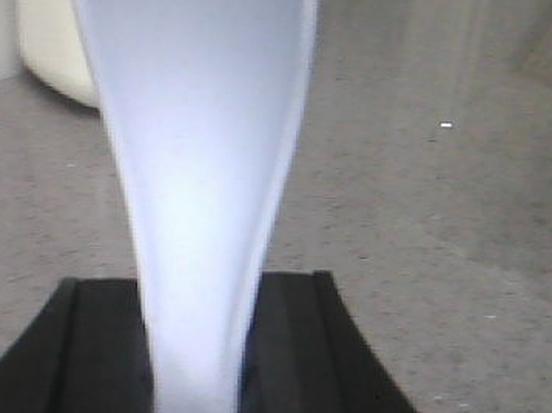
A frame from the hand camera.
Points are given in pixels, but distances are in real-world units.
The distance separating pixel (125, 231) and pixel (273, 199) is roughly 17.9 inches.
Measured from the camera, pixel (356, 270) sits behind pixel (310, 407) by 17.9 inches.
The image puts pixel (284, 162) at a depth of 4.4 inches.
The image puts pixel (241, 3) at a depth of 4.3 inches.
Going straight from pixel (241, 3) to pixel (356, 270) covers 17.6 inches.
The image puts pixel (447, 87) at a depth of 32.2 inches.
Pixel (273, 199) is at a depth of 4.4 inches.
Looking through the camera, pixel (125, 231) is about 21.8 inches away.
